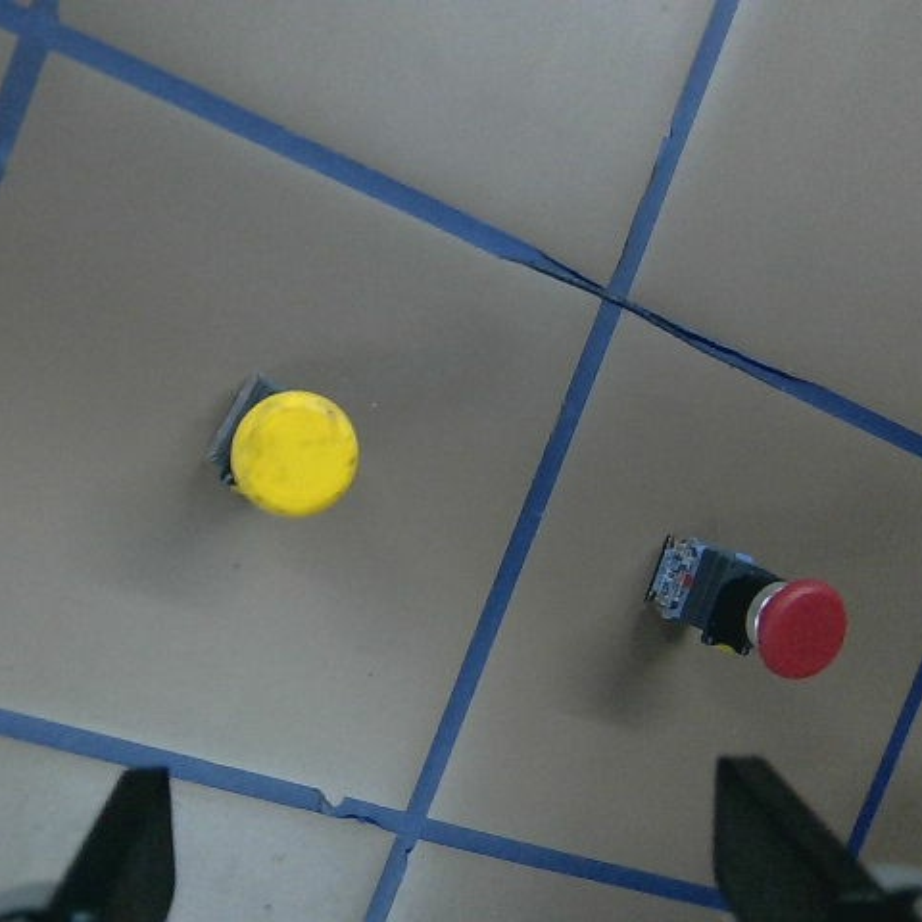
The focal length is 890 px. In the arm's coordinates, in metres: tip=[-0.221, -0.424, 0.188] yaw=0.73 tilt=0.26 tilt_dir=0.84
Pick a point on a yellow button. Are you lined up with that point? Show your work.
Yellow button: pixel (296, 442)
Where the gripper would land: (275, 571)
Gap right in the picture ≈ -0.004 m
Gap up in the picture ≈ 0.056 m
Picture right, in the arm's axes = (cos(yaw), sin(yaw)) = (cos(0.73), sin(0.73)) = (0.745, 0.667)
Picture up, in the arm's axes = (-sin(yaw), cos(yaw)) = (-0.667, 0.745)
Move = gap right × picture right + gap up × picture up = -0.004 × (0.745, 0.667) + 0.056 × (-0.667, 0.745) = (-0.040, 0.039) m
New position = tip + move = (-0.221, -0.424) + (-0.040, 0.039) = (-0.261, -0.385) m
Distance to move = √((-0.040)² + 0.039²) = 0.056 m
Lined up (within 0.02 m)? 0.056 ≥ 0.02, so no
